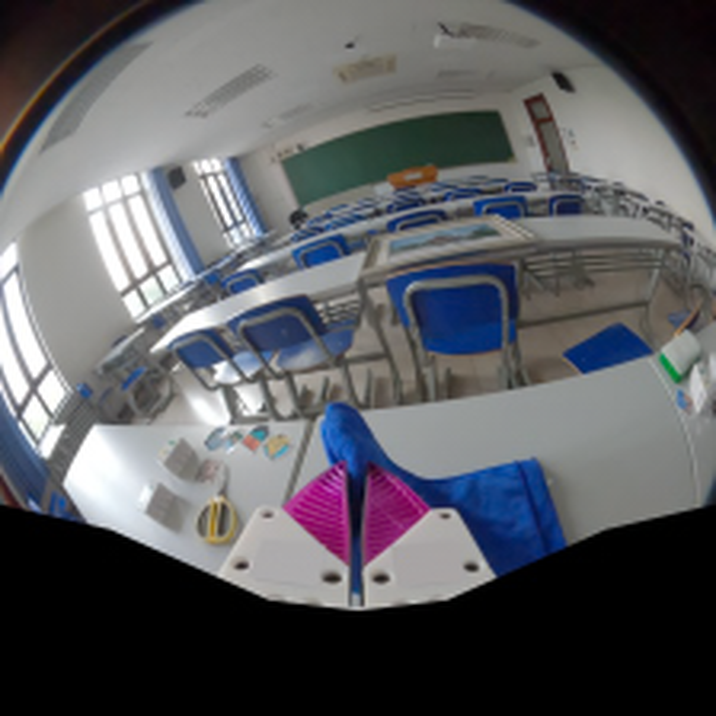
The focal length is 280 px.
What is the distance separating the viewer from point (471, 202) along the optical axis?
5.337 feet

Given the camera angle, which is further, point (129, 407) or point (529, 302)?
point (129, 407)

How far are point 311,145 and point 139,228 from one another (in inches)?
169.45

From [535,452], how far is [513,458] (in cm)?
3.1

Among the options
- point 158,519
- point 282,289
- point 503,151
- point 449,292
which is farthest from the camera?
point 503,151

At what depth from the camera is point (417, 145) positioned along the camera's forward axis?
4827mm

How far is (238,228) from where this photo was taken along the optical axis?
581.3 centimetres

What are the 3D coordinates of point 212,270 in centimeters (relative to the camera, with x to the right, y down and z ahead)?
(-220.1, -131.2, 367.2)

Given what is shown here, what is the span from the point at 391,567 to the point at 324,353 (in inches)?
41.31

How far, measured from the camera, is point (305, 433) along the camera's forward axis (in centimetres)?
43.4

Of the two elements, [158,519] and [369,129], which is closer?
[158,519]

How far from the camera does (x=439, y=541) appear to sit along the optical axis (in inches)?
2.90

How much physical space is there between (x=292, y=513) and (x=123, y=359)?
3.135 meters

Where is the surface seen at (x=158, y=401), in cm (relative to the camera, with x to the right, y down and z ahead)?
(-219.2, 48.4, 245.2)

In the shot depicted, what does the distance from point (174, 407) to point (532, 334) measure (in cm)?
318.4

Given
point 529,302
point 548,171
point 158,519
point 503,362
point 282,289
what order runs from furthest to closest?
point 548,171 > point 529,302 > point 282,289 > point 503,362 > point 158,519

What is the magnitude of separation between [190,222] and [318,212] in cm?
309.5

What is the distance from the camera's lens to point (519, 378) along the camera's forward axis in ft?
4.403

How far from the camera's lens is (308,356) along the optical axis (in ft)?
4.295

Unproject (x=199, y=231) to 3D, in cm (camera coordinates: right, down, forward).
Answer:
(-308.7, -243.8, 439.7)

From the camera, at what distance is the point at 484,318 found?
77.1 cm

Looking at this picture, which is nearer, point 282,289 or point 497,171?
point 282,289

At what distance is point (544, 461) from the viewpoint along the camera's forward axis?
255mm
